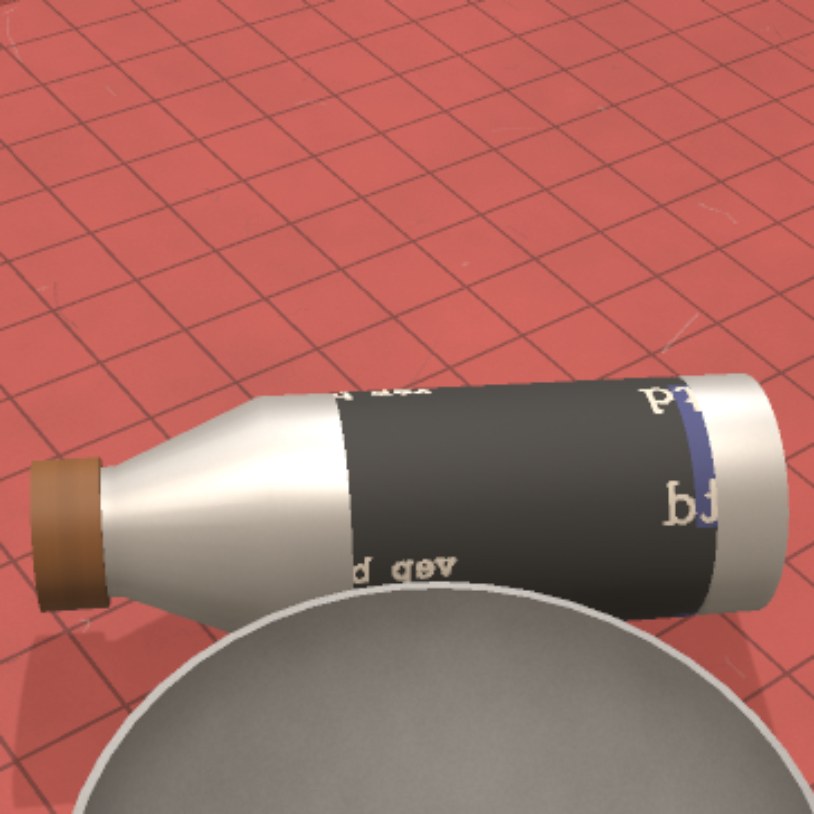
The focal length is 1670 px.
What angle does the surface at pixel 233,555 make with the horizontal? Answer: roughly 62°
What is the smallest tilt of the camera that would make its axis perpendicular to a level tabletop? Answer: roughly 48°
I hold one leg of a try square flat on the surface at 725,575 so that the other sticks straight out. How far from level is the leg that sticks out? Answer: roughly 5°
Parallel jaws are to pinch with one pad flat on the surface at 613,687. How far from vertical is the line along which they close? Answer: roughly 69°
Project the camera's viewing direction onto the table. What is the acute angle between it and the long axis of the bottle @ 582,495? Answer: roughly 79°
